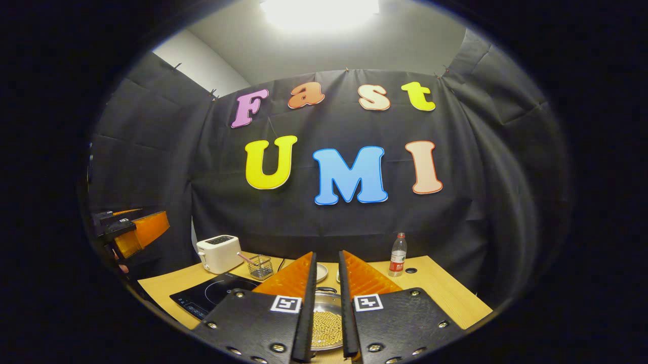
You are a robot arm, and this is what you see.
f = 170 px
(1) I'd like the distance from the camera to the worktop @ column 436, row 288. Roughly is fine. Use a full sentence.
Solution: The worktop @ column 436, row 288 appears at a camera distance of 0.37 m.
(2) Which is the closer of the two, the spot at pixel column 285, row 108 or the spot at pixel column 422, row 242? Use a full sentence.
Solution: In the depth comparison of the spot at pixel column 285, row 108 and the spot at pixel column 422, row 242, the closer one is the spot at pixel column 422, row 242.
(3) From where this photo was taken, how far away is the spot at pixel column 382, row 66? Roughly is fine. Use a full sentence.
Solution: The camera depth at the spot at pixel column 382, row 66 is 1.69 m.
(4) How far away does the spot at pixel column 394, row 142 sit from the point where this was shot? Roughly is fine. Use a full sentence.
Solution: The distance between the camera and the spot at pixel column 394, row 142 comes out to 0.76 m.
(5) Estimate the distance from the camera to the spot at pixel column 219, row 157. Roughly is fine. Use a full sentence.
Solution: Looking through the camera, the spot at pixel column 219, row 157 is about 0.87 m away.
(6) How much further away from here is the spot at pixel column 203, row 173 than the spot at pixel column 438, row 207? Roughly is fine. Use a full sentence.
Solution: Compared with the spot at pixel column 438, row 207, the spot at pixel column 203, row 173 is farther from the lens by 0.20 m.
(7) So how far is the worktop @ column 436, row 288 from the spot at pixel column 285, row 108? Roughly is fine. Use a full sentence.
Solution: From the worktop @ column 436, row 288 to the spot at pixel column 285, row 108 it is 1.28 m.
